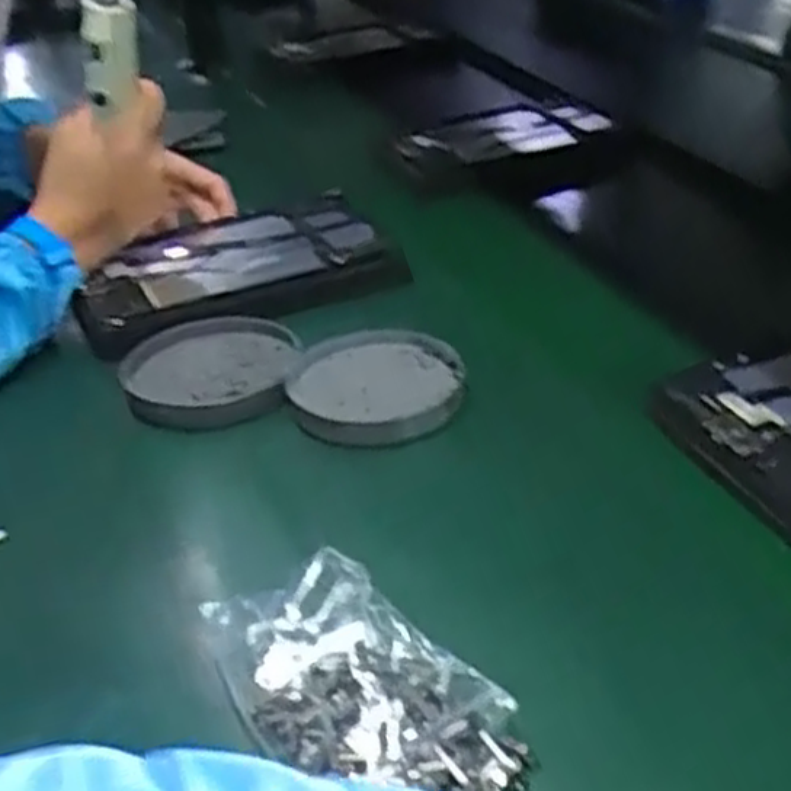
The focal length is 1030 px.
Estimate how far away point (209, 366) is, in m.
0.709
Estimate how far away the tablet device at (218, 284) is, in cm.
84.9
